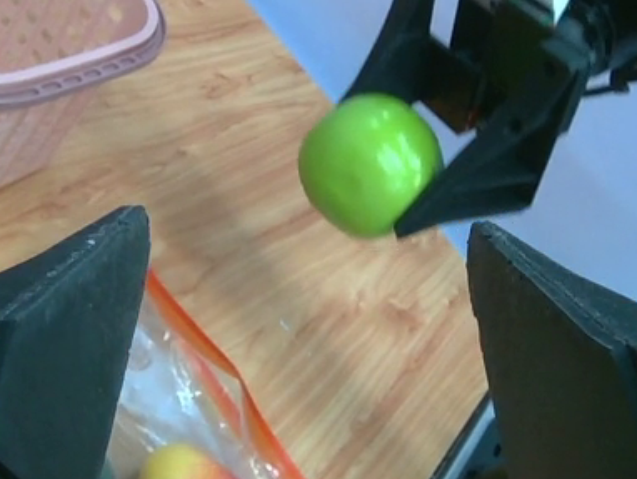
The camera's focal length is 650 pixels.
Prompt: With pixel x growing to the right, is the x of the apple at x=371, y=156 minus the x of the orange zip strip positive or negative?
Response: Positive.

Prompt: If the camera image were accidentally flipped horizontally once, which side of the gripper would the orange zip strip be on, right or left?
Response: Right.

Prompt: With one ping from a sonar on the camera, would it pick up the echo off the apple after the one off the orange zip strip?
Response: No.

